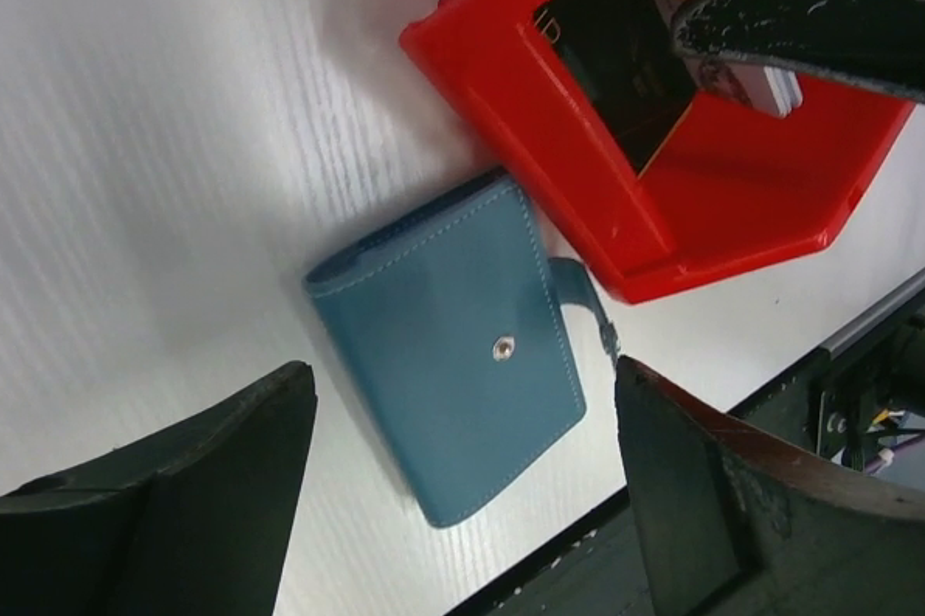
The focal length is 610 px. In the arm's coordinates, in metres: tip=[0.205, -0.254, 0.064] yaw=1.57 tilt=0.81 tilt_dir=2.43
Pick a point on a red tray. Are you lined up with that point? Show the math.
Red tray: pixel (745, 191)
Spot straight below the gripper: (396, 335)
Gap right in the image ≈ 0.108 m
Gap up in the image ≈ 0.038 m
Image right, in the arm's axes = (cos(yaw), sin(yaw)) = (cos(1.57), sin(1.57)) = (0.001, 1.000)
Image up, in the arm's axes = (-sin(yaw), cos(yaw)) = (-1.000, 0.001)
Move = gap right × image right + gap up × image up = 0.108 × (0.001, 1.000) + 0.038 × (-1.000, 0.001) = (-0.038, 0.108) m
Target = tip + move = (0.205, -0.254) + (-0.038, 0.108) = (0.167, -0.146) m
Distance to move = √((-0.038)² + 0.108²) = 0.114 m
Lined up (within 0.02 m)? 0.114 ≥ 0.02, so no
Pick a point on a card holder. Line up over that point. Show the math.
Card holder: pixel (438, 308)
Spot straight below the gripper: (396, 335)
Gap right in the image ≈ 0.014 m
Gap up in the image ≈ 0.007 m
Image right, in the arm's axes = (cos(yaw), sin(yaw)) = (cos(1.57), sin(1.57)) = (0.001, 1.000)
Image up, in the arm's axes = (-sin(yaw), cos(yaw)) = (-1.000, 0.001)
Move = gap right × image right + gap up × image up = 0.014 × (0.001, 1.000) + 0.007 × (-1.000, 0.001) = (-0.007, 0.014) m
Target = tip + move = (0.205, -0.254) + (-0.007, 0.014) = (0.198, -0.240) m
Distance to move = √((-0.007)² + 0.014²) = 0.016 m
Lined up to begin with (within 0.02 m)? 0.016 < 0.02, so yes
